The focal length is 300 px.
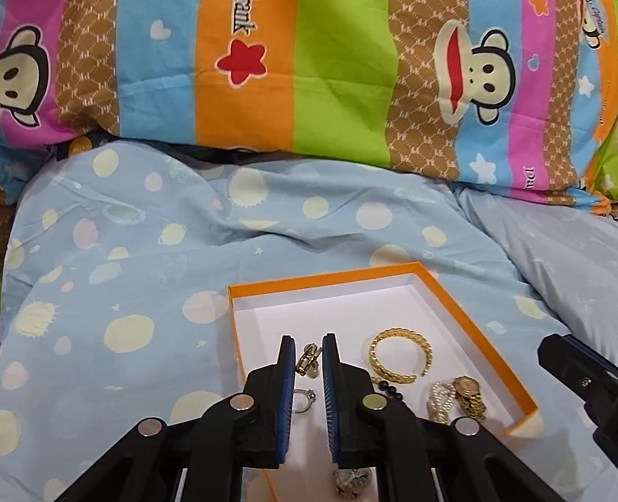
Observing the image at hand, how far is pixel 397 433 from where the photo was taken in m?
0.062

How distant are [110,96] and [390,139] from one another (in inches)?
17.17

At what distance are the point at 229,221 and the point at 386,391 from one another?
0.820 ft

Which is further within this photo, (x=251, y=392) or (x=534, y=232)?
(x=534, y=232)

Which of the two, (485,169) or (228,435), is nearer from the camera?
(228,435)

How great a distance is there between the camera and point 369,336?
263 mm

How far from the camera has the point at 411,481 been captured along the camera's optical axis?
0.153 feet

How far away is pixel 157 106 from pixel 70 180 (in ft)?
0.604

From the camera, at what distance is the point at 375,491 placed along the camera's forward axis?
5.72 inches

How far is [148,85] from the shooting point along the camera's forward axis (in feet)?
1.103

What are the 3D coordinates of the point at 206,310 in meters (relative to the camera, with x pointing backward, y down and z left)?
(-0.270, 0.056, 0.096)

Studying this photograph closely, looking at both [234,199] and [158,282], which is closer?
[158,282]

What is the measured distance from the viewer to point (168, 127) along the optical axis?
0.370 m

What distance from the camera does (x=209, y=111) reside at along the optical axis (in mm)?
362

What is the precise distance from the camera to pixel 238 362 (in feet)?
0.747

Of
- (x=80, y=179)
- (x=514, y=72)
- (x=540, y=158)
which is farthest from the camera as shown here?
(x=540, y=158)

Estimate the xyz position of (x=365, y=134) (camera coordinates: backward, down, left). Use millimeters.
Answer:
(-425, -174, -83)

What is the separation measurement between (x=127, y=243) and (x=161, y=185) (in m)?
0.098

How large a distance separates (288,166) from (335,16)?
0.234 meters

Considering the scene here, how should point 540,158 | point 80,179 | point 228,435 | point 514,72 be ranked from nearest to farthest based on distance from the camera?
point 228,435, point 80,179, point 514,72, point 540,158

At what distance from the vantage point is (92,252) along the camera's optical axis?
35.3 cm

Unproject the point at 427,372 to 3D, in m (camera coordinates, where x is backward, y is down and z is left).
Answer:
(-0.230, 0.103, -0.102)

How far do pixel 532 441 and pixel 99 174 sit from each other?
60.7cm
